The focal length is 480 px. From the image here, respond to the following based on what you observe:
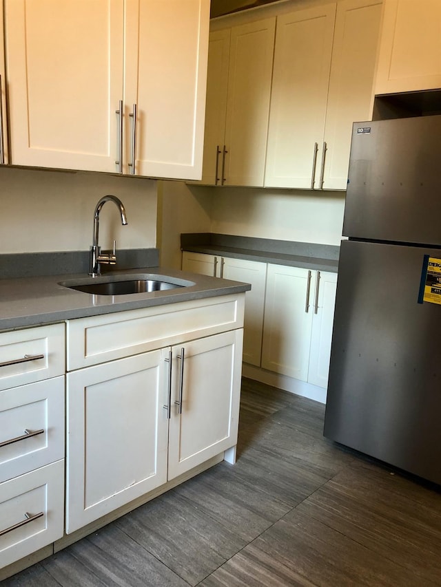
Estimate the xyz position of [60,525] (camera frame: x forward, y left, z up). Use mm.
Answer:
(1564, 528, -765)

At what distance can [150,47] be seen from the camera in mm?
1844

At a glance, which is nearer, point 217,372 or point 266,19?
point 217,372

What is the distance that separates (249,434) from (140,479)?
91cm

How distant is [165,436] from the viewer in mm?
1854

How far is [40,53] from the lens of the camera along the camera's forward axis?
60.6 inches

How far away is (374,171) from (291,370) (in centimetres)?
148

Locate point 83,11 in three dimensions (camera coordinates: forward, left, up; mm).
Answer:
(1620, 469, 963)

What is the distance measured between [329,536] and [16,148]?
1783 mm

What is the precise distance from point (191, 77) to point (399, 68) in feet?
3.13

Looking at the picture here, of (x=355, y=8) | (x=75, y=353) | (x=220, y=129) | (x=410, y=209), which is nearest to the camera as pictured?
(x=75, y=353)

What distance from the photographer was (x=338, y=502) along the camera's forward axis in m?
2.03

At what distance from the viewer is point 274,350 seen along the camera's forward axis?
320cm

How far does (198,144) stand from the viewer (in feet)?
6.93

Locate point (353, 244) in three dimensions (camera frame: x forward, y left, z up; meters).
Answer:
(2.22, -0.62, 0.23)

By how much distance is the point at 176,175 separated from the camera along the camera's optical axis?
2068 millimetres

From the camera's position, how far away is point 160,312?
1.74 metres

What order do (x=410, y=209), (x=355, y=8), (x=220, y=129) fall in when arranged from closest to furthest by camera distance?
(x=410, y=209) < (x=355, y=8) < (x=220, y=129)

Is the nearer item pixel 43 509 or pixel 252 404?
pixel 43 509

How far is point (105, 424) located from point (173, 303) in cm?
49

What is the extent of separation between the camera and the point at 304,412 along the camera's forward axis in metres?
2.89

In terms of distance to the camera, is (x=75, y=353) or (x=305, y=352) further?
(x=305, y=352)

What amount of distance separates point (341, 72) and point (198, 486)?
7.86 feet
